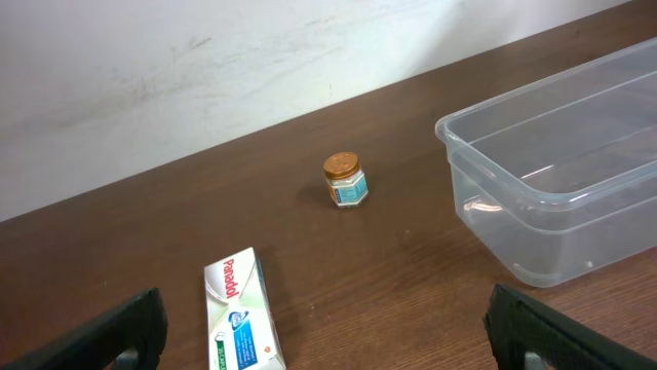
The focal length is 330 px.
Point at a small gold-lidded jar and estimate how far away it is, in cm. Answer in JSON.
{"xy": [345, 180], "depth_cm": 36.2}
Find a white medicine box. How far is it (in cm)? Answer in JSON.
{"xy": [241, 315], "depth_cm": 26.6}
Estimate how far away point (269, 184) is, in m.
0.463
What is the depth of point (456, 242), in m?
0.304
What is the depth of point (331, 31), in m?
0.563
